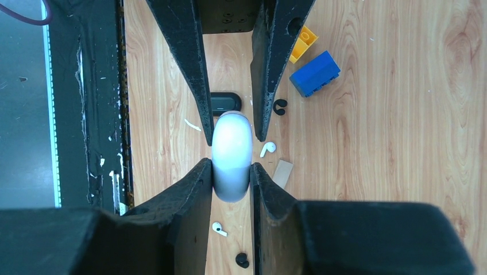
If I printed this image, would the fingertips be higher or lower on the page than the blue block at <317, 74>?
lower
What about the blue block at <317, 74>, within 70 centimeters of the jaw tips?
yes
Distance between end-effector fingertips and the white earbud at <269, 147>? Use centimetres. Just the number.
26.6
